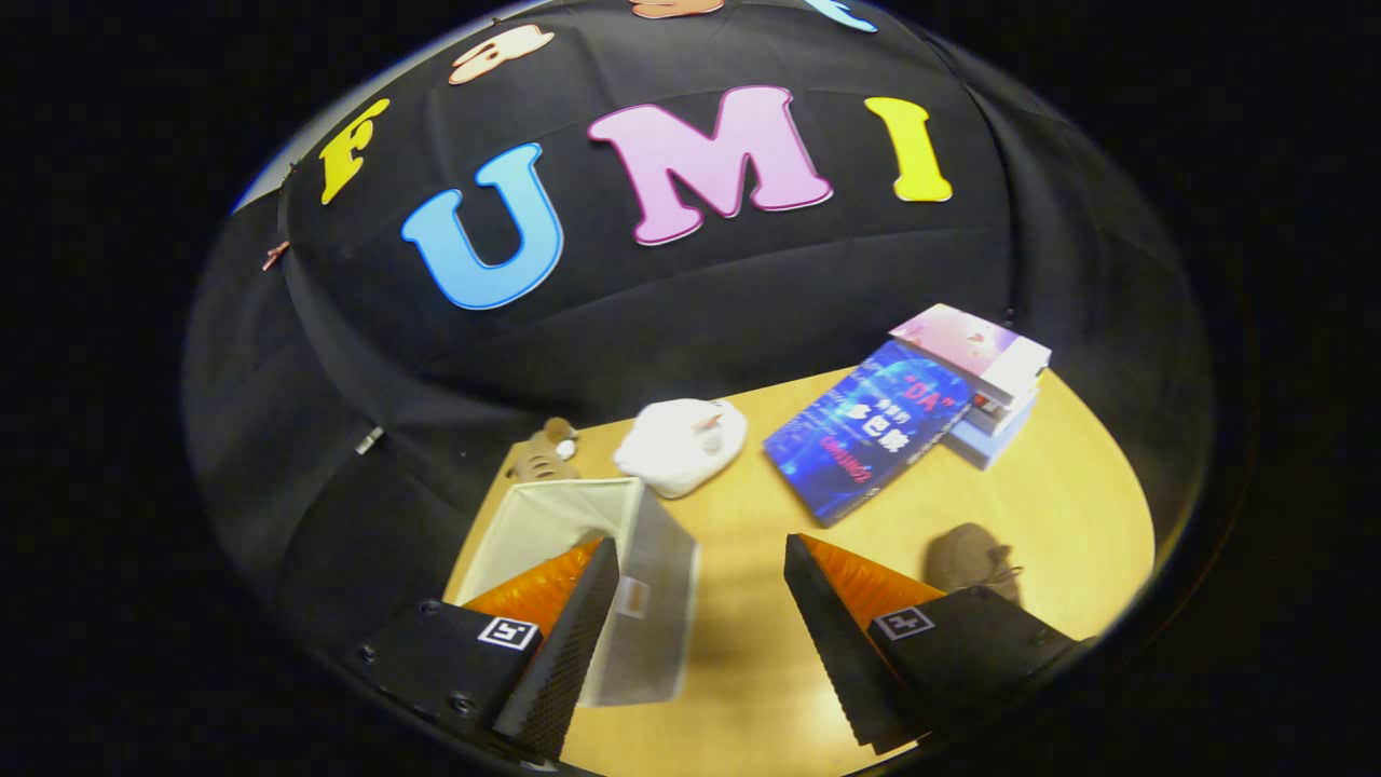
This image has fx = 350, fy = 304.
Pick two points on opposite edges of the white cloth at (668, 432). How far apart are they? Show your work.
Actual span: about 13.9 cm
Edge pixels: (639, 414), (723, 467)
Span in the image = sqrt((723 - 639)^2 + (467 - 414)^2) = 99 px
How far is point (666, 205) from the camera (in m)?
0.497
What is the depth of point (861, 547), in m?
0.345
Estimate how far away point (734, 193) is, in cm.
49.0
